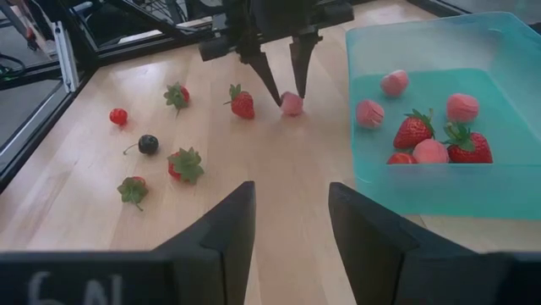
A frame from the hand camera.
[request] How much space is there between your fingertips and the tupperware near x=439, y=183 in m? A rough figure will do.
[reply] 0.14 m.
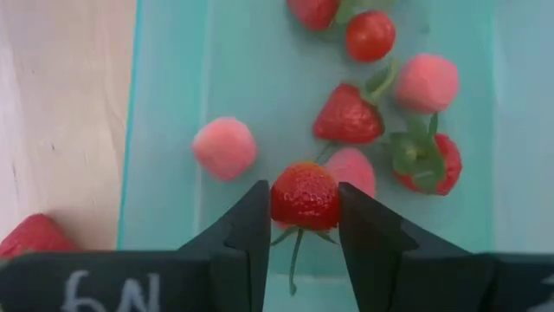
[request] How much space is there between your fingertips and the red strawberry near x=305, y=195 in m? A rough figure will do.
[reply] 0.02 m.
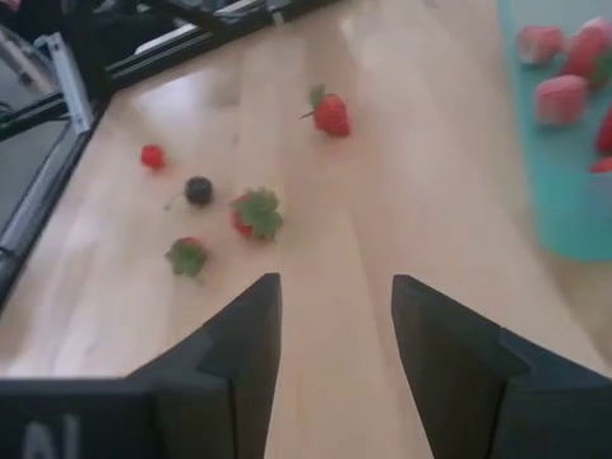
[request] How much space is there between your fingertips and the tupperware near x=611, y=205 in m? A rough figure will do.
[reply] 0.15 m.
